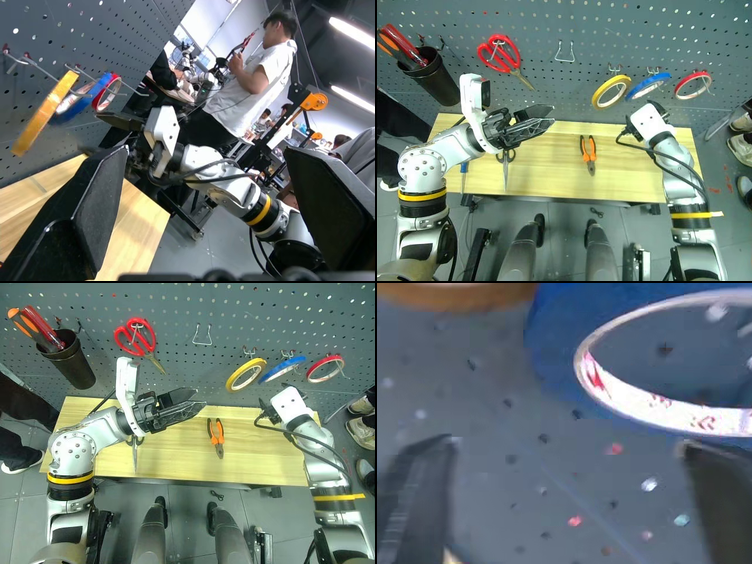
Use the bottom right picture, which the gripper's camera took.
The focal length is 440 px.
(1) From this vantage point, how far off is the blue tape at (710, 346) (millimetres)?
Solution: approximately 173 mm
(2) Between the surface at (633, 353) and the blue tape at (710, 346), how far is it (millimetres)?
Solution: approximately 30 mm
(3) dist the surface at (475, 294) to the surface at (484, 418) (millimetres)?
Solution: approximately 95 mm
